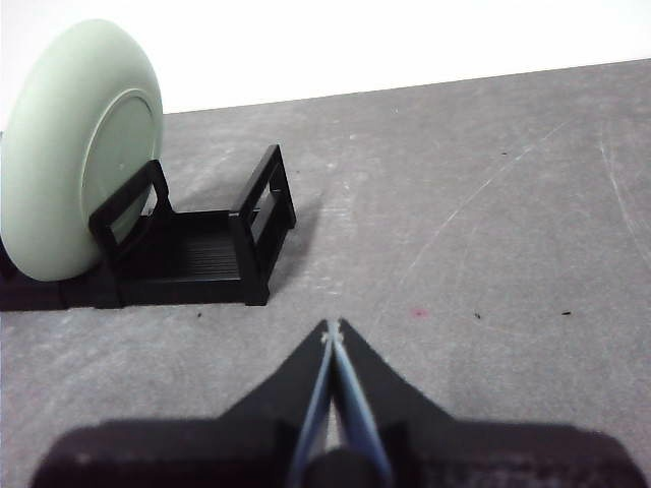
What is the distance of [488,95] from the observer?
2.143 feet

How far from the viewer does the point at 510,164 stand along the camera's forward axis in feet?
1.530

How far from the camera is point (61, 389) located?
0.299 metres

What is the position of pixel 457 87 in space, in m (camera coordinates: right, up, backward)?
(0.189, 0.237, -0.703)

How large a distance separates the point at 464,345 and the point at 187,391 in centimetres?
17.2

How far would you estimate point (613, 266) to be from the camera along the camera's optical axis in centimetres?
31.9

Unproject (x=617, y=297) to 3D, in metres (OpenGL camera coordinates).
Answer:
(0.182, -0.035, -0.294)

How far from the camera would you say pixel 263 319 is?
12.92 inches

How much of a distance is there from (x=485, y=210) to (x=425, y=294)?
12.1cm

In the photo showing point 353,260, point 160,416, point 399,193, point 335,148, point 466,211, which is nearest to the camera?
point 160,416

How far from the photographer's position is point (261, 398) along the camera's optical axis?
0.280 ft

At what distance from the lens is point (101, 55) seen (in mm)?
295

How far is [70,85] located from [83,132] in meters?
0.029

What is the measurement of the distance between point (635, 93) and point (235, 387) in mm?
598

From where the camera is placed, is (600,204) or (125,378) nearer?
(125,378)

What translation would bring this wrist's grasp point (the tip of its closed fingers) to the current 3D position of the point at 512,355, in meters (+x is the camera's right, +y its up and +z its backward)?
(0.105, -0.040, -0.136)

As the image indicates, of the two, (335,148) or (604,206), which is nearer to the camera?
(604,206)

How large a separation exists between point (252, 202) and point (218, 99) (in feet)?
1.782

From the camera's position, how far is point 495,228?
1.242 ft

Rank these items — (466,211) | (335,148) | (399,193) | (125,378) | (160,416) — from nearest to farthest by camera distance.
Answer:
(160,416)
(125,378)
(466,211)
(399,193)
(335,148)

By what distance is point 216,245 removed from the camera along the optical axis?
40.9cm

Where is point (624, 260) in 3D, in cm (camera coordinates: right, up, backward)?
(20.3, -1.3, -32.2)

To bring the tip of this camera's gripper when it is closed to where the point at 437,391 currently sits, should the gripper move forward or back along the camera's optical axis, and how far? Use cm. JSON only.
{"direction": "forward", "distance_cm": 12.3}

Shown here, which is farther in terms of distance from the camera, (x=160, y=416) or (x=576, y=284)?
(x=576, y=284)

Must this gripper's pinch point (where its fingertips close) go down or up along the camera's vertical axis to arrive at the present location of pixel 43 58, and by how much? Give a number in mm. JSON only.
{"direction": "up", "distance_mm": 132}

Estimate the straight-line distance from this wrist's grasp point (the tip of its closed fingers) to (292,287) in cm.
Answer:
22.4

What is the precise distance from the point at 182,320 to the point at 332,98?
51.8cm
